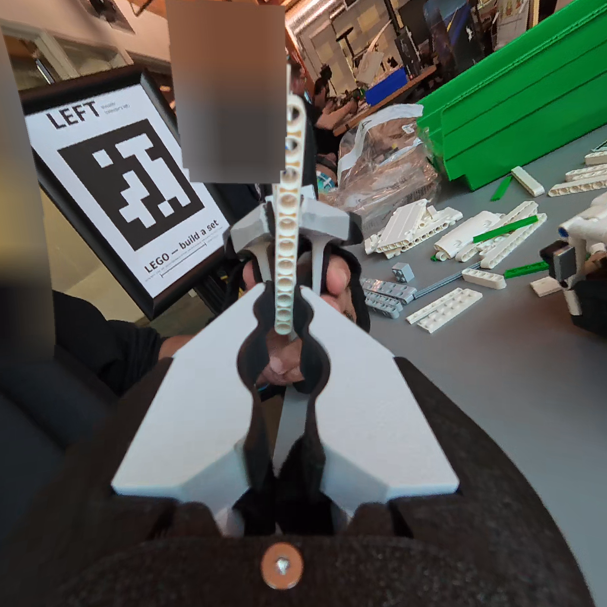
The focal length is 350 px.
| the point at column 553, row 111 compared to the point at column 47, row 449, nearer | The point at column 47, row 449. |
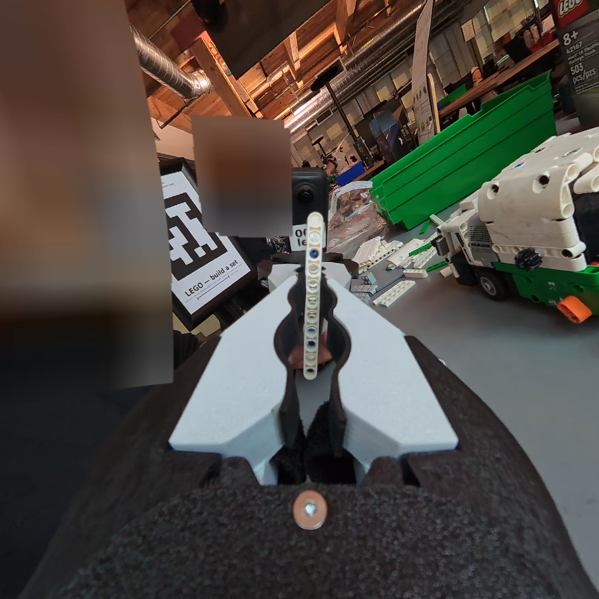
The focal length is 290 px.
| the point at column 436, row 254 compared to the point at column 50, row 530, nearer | The point at column 50, row 530. |
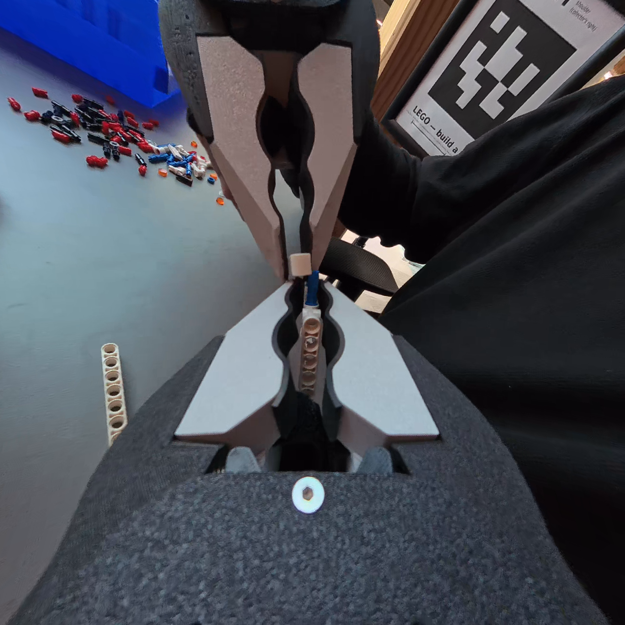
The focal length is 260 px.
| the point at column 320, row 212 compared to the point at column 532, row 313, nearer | The point at column 320, row 212. |
